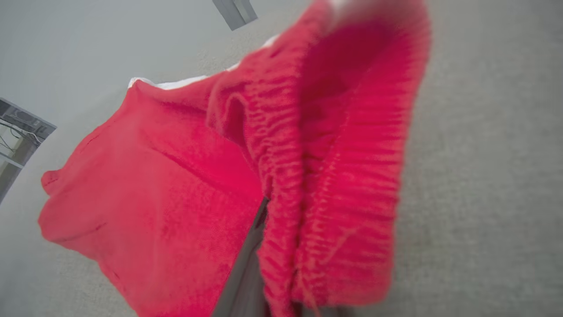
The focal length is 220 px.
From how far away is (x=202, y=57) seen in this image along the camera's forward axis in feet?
1.00

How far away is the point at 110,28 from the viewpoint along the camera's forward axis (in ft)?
1.80

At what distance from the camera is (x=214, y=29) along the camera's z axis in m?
0.54

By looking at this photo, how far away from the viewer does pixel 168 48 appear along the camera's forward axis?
1.915ft

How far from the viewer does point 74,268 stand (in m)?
0.17

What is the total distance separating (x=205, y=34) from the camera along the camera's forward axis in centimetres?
54.6

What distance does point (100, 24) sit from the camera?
54.2cm

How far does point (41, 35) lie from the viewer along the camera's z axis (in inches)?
22.43

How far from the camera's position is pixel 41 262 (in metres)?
0.21
